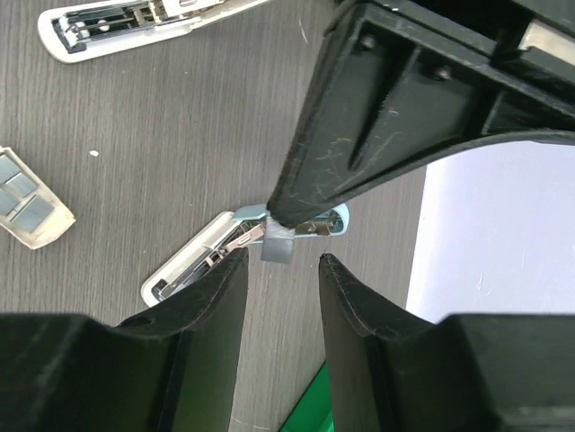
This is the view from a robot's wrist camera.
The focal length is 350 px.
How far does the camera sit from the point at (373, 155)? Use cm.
around 13.5 centimetres
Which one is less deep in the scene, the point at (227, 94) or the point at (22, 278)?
the point at (22, 278)
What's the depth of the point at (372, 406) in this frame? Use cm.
around 6.3 centimetres
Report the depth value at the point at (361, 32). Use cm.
around 11.4 centimetres
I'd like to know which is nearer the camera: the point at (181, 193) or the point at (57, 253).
the point at (57, 253)
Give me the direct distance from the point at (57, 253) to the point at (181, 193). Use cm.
around 9.8 centimetres
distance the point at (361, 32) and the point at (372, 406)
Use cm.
around 10.7 centimetres
